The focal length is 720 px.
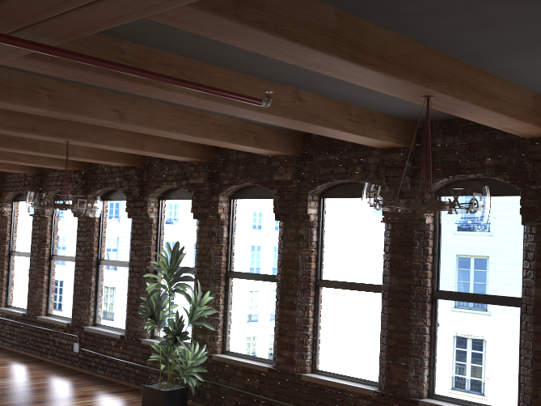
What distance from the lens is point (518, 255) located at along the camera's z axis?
6.67 metres

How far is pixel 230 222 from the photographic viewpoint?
30.1ft

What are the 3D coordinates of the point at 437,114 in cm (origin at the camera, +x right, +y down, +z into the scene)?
(154, -82, 676)

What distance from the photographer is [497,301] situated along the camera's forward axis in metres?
6.73

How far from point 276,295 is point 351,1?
513cm

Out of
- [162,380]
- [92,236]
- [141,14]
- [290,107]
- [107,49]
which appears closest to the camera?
[141,14]

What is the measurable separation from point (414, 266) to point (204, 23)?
4460 millimetres

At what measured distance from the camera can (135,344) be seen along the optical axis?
398 inches

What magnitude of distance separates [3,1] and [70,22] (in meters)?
0.34

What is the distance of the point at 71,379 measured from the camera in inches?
404

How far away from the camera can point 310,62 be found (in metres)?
3.98

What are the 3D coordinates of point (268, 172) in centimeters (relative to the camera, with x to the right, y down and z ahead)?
(-3, -36, 852)

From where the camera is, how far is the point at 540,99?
5.77m

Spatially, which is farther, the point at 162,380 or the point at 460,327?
the point at 162,380

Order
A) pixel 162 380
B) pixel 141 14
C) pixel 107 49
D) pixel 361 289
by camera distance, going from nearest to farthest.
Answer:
pixel 141 14
pixel 107 49
pixel 361 289
pixel 162 380

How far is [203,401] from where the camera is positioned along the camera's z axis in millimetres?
9062

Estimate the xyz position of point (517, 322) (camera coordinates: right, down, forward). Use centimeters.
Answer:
(221, 107, 660)

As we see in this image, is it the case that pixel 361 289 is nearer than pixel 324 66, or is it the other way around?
pixel 324 66

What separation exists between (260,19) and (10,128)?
14.8 feet

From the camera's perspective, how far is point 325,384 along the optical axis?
7.77m

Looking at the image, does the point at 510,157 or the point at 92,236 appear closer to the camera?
the point at 510,157

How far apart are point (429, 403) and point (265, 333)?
7.72ft

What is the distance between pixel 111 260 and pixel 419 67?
7507 millimetres
